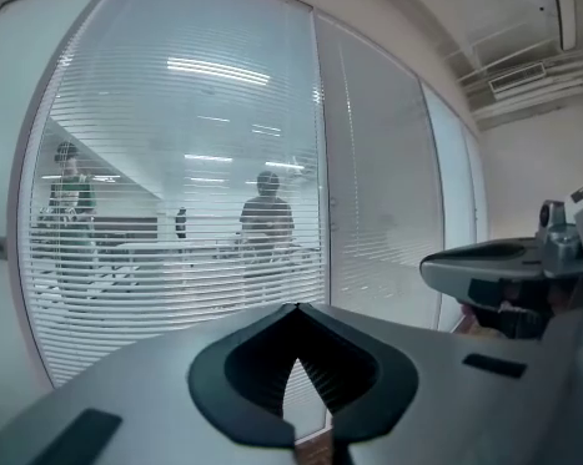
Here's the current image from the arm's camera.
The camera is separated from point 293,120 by 61 cm.
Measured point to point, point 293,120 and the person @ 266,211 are 35 cm apart.
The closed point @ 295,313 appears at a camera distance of 10 cm.
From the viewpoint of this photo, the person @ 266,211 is 58 cm away.
